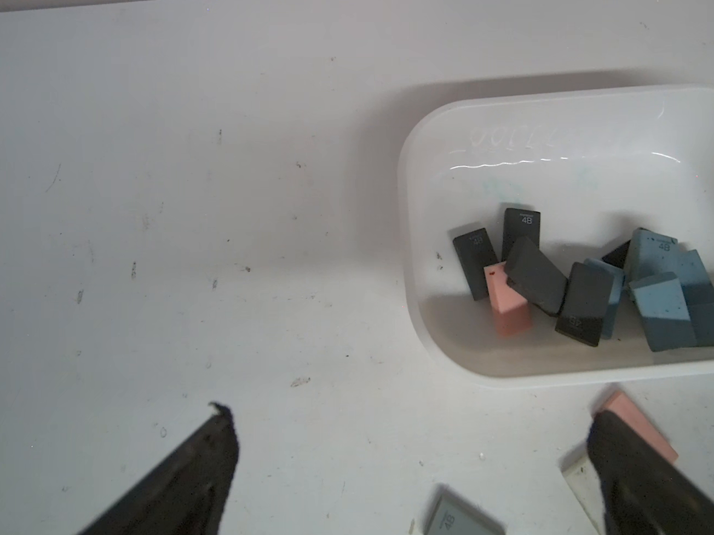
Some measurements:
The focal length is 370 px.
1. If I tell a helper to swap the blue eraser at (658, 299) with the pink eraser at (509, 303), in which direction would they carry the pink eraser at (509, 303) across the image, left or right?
Right
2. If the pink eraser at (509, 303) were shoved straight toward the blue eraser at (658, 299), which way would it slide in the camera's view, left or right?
Right
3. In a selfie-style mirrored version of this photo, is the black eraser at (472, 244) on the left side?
Yes
